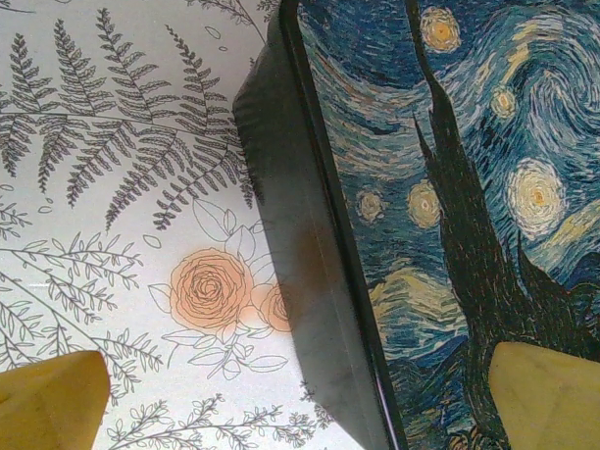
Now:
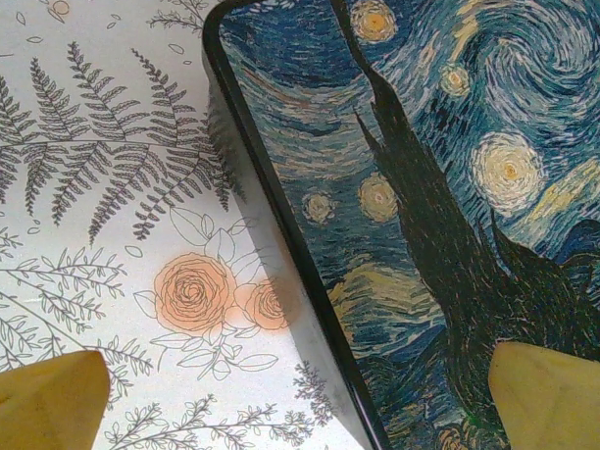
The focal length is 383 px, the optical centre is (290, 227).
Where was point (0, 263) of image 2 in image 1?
[5, 242]
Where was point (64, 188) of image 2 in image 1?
[82, 167]
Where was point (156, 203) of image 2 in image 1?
[179, 193]
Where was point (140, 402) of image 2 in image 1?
[147, 399]
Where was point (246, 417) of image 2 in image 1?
[252, 417]
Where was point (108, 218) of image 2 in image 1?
[127, 203]
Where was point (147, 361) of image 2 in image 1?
[157, 357]
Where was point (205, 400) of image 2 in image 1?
[213, 399]
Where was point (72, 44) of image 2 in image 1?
[102, 11]
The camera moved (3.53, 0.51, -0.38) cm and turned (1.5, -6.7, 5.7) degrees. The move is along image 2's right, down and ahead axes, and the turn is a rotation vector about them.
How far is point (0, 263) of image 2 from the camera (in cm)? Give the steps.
In image 1: (5, 242)
Lens distortion: small
With the camera's turn undone = (5, 242) rotated by (-1.5, 6.7, -5.7) degrees = (72, 275)
Shift in x = 72 - 0 = 72 px
Pixels from centre = 72 - 290 = -218 px
Depth = (focal length * move right - pixels from centre * move ahead) / shift = (383 * 3.53 - (-218) * (-0.38)) / 72 = (1351.99 - 82.84) / 72 = 1269.15 / 72 = 17.6 cm
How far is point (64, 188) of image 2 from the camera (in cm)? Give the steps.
In image 1: (82, 167)
Lens distortion: small
With the camera's turn undone = (82, 167) rotated by (-1.5, 6.7, -5.7) degrees = (133, 198)
Shift in x = 133 - 64 = 69 px
Pixels from centre = 133 - 290 = -157 px
Depth = (focal length * move right - pixels from centre * move ahead) / shift = (383 * 3.53 - (-157) * (-0.38)) / 69 = (1351.99 - 59.66) / 69 = 1292.33 / 69 = 18.7 cm
